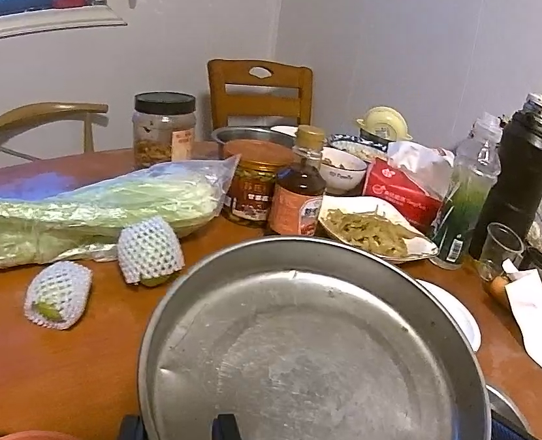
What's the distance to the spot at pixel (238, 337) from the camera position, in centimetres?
15.3 centimetres.

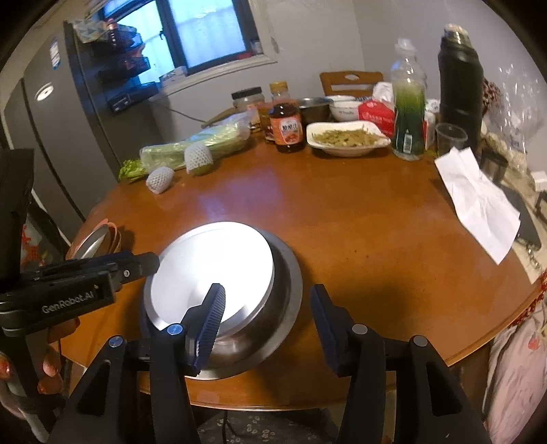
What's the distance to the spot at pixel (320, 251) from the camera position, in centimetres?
22.0 centimetres.

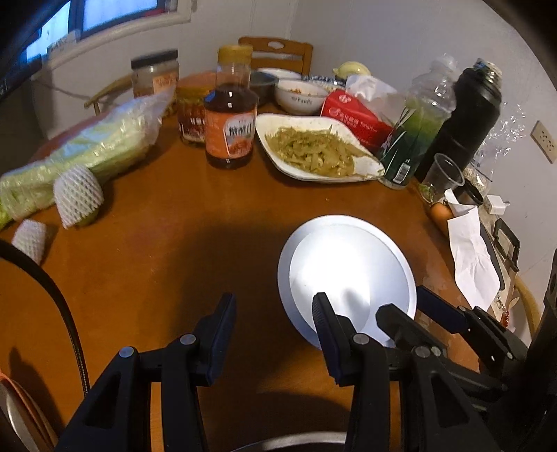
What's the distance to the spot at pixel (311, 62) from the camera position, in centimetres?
85.4 centimetres.

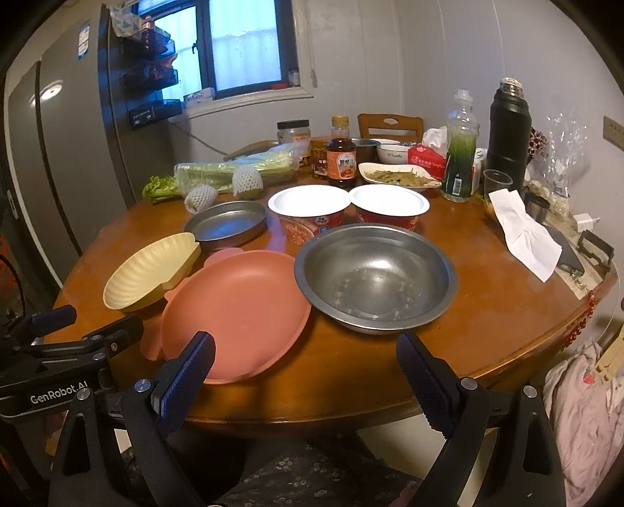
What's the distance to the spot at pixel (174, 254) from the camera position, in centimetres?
30.1 centimetres.

